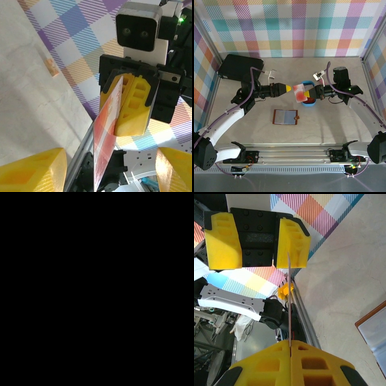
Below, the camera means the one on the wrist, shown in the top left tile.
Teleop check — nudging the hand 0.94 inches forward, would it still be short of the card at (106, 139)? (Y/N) Y.
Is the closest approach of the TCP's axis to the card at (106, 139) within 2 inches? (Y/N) Y.
